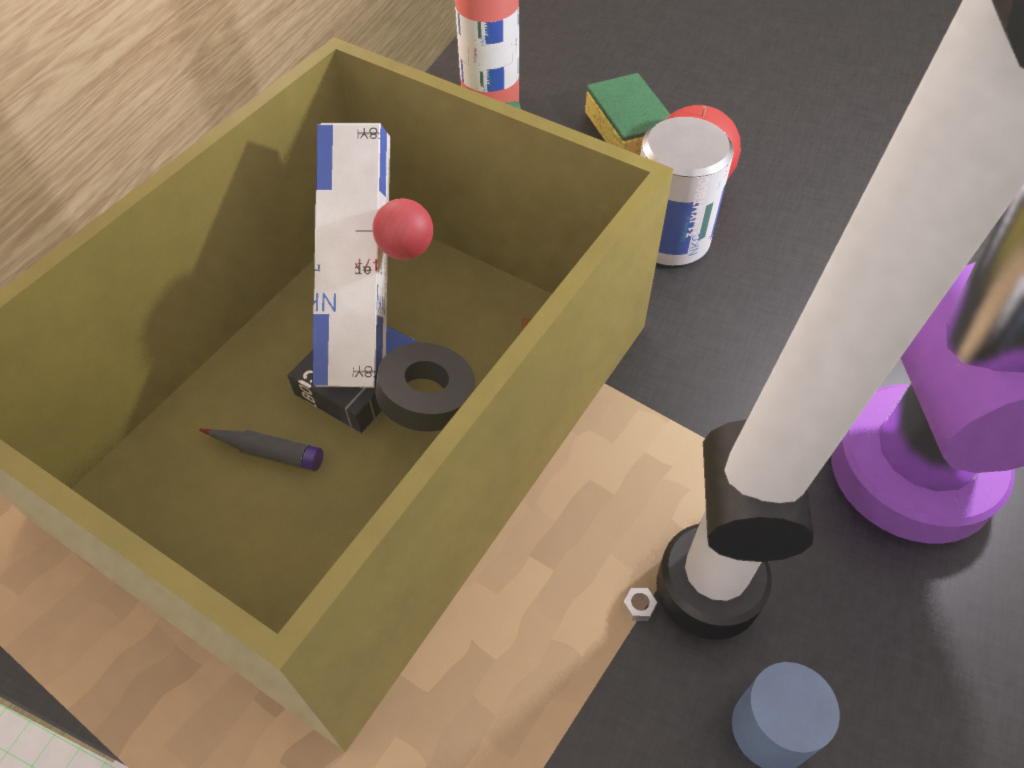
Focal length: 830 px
- The sponge at (624,110) or the box at (349,255), which one's closer?
- The box
- Can you tell me whether pixel (17,8) or the can at (690,184) is closer to the camera?
- The can at (690,184)
- How far is the ball at (402,229) from me, looking through this camera?
- Approximately 570 millimetres
- How far into the scene is pixel (235,693), counting from the camera?
- Approximately 533 millimetres
- Depth-wise, which is further back, pixel (83,301) or pixel (186,586)?
- Pixel (83,301)
